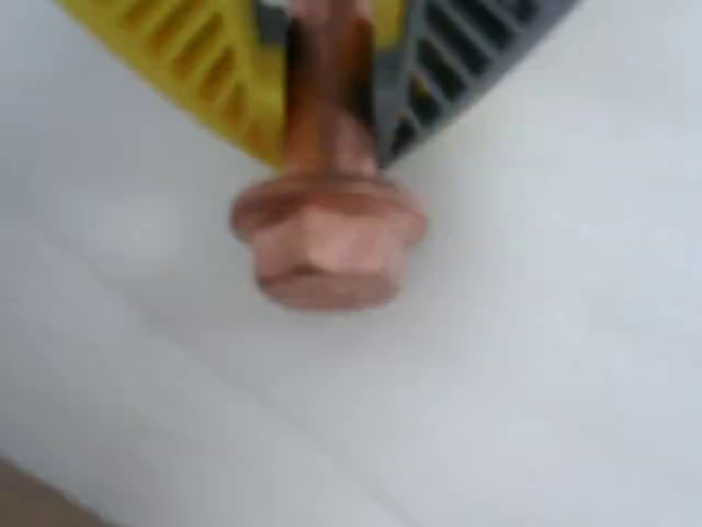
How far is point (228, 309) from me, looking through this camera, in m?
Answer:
0.12
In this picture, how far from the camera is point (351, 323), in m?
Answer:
0.13
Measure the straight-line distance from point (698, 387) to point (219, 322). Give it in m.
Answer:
0.13
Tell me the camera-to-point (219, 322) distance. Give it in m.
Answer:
0.13
